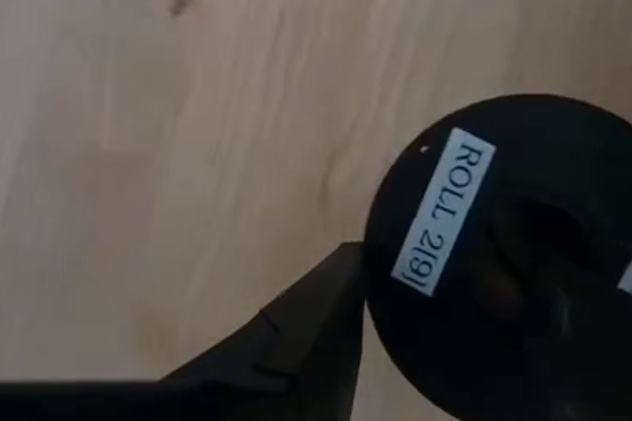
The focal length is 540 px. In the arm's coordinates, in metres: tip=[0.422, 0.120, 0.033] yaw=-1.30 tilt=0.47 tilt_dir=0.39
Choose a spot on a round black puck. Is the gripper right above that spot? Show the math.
Round black puck: pixel (522, 172)
Going straight down, the gripper lands at: (444, 269)
Offset right in the picture ≈ 0.017 m
Offset up in the picture ≈ 0.020 m
Picture right, in the arm's axes = (cos(yaw), sin(yaw)) = (cos(-1.30), sin(-1.30)) = (0.267, -0.964)
Picture up, in the arm's axes = (-sin(yaw), cos(yaw)) = (0.964, 0.267)
Move = offset right * picture right + offset up * picture up = 0.017 * (0.267, -0.964) + 0.020 * (0.964, 0.267) = (0.024, -0.011) m
Target = tip + move = (0.422, 0.120) + (0.024, -0.011) = (0.446, 0.109) m
Distance to move = sqrt(0.024^2 + (-0.011)^2) = 0.026 m
Lined up (within 0.02 m)? 0.026 >= 0.02, so no
